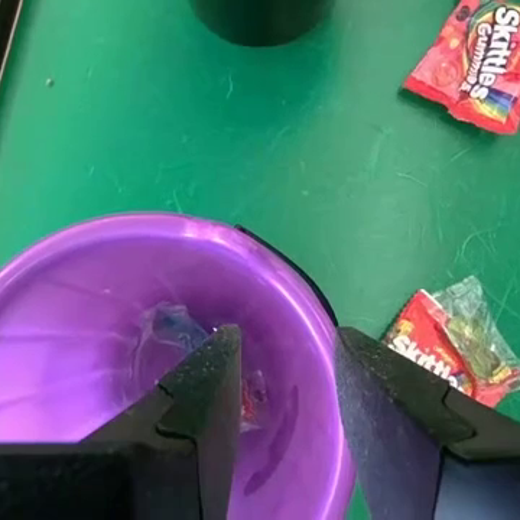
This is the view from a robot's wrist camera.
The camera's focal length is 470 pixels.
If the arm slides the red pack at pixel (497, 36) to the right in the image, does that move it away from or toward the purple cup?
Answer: away from
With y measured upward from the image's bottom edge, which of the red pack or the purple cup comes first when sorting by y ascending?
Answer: the purple cup
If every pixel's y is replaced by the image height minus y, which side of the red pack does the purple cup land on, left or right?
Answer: left
